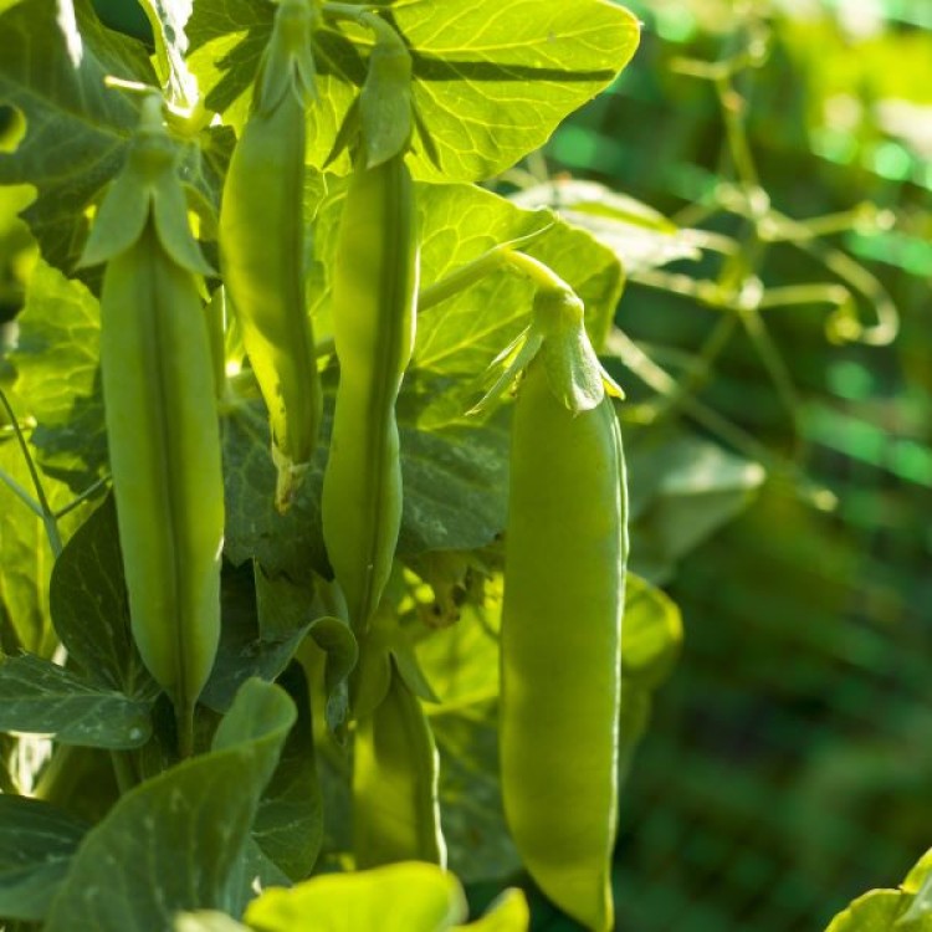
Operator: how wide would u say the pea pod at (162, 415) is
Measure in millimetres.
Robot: 14
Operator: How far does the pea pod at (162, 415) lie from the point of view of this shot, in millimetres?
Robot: 346
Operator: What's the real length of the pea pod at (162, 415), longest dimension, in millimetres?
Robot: 83
